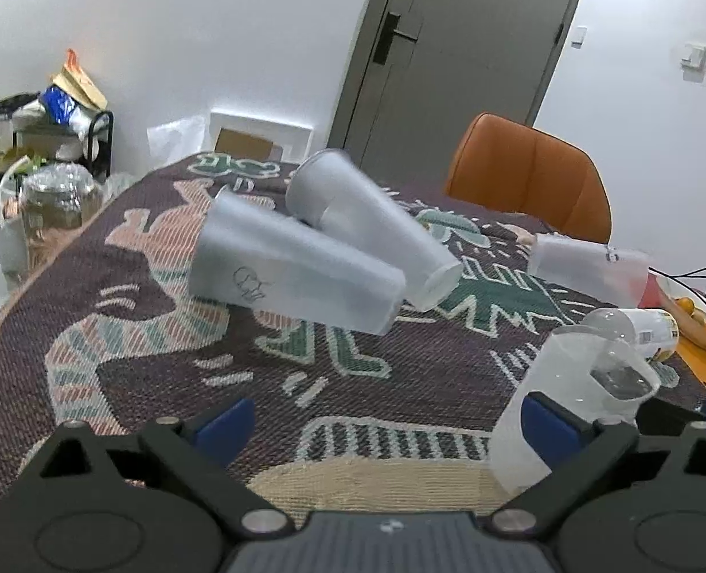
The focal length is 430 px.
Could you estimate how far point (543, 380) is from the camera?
0.198 meters

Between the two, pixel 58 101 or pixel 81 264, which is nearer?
pixel 81 264

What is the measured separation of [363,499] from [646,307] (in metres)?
0.613

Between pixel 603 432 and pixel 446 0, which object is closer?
pixel 603 432

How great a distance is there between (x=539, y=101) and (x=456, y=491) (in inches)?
75.47

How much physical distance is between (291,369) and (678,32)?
4.883 feet

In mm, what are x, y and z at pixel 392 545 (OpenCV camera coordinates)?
(5, 37, 53)

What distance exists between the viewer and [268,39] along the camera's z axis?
1490mm

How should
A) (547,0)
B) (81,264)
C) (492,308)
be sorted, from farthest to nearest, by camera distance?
(547,0)
(492,308)
(81,264)

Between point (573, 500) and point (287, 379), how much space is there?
220 millimetres

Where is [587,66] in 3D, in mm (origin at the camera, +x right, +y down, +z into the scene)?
(918, -895, 1356)

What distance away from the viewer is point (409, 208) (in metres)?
0.559

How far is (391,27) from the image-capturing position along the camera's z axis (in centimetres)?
149.8

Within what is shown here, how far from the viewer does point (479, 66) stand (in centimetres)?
159.6

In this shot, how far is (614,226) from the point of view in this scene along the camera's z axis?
3.915ft

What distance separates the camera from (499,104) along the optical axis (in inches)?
66.55

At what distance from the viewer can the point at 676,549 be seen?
0.129 feet

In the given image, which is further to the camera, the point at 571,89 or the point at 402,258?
the point at 571,89

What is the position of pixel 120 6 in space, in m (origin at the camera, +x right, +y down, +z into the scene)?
(-1.010, -1.174, 1.307)

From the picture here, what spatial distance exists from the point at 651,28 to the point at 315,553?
5.447 ft

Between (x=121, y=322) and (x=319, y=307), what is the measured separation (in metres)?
0.142

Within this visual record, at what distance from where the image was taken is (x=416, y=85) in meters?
1.637

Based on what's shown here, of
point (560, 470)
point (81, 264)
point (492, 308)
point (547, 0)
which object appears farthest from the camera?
point (547, 0)
